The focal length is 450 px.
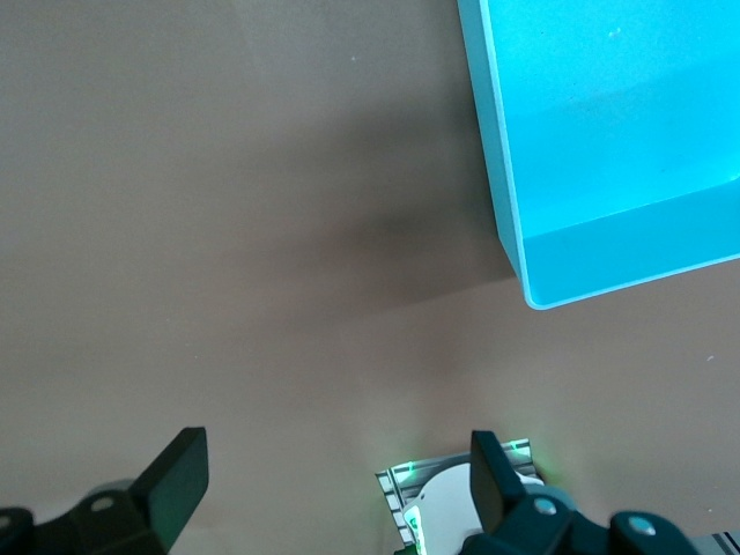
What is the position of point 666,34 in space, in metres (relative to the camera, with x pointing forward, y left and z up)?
(0.341, -0.226, 0.188)

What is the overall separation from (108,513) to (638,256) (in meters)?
0.368

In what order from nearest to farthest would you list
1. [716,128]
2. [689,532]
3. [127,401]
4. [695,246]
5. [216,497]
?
1. [695,246]
2. [716,128]
3. [127,401]
4. [216,497]
5. [689,532]

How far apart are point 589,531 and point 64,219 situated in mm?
449

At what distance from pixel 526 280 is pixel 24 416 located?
0.557 metres

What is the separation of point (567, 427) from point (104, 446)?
1.832 feet

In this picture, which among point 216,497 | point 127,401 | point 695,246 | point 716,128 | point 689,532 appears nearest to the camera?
point 695,246

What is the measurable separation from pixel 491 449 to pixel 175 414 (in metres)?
0.470

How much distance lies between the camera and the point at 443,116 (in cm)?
36.4

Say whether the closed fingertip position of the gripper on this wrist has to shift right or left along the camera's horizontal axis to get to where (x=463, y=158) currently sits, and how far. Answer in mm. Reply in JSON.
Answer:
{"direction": "right", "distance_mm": 88}

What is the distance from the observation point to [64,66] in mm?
336

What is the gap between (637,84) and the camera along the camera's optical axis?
1.171ft

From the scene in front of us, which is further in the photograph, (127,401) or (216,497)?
(216,497)

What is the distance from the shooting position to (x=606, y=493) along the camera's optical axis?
1.998ft

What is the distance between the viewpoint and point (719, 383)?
51.9cm

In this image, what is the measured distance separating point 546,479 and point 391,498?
208 mm

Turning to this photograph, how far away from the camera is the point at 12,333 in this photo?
1.468 feet

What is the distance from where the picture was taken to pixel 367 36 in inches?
13.16

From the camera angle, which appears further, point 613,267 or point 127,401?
point 127,401

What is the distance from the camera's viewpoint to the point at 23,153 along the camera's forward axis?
0.365m

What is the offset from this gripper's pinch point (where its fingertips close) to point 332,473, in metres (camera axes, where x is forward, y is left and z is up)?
(0.404, 0.040, -0.187)

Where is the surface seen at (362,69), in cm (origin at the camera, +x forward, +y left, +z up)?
(34.5, 0.8, 16.2)

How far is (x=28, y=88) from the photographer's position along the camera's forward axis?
0.342 meters

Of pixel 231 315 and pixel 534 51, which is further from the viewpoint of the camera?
pixel 231 315

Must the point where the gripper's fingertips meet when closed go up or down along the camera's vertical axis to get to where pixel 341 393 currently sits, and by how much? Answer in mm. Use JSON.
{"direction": "down", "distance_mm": 69}

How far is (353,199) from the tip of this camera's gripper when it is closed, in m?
0.265

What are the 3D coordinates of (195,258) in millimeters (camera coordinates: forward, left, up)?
(416, 165, 19)
